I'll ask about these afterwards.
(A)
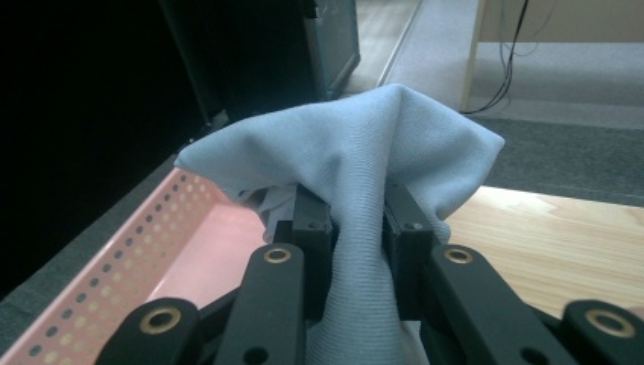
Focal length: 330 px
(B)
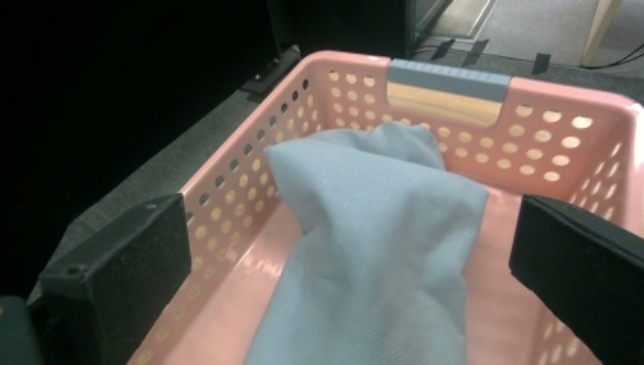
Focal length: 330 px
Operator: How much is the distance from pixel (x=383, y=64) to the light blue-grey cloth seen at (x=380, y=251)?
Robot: about 5.7 inches
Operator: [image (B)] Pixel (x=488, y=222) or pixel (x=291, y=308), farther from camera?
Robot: pixel (x=488, y=222)
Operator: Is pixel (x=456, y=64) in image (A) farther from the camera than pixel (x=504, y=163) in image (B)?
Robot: yes
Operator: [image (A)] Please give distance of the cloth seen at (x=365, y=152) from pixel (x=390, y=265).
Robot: about 1.1 inches
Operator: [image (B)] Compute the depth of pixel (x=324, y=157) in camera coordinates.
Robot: about 7.4 inches
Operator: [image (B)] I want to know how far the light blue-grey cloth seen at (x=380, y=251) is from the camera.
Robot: about 6.0 inches
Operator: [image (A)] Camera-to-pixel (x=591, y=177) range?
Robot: about 46.3 inches
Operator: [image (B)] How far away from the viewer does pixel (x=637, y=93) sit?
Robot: about 44.1 inches
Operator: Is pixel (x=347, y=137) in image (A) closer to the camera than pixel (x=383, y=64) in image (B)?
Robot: yes
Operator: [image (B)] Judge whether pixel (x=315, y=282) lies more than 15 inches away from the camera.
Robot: no
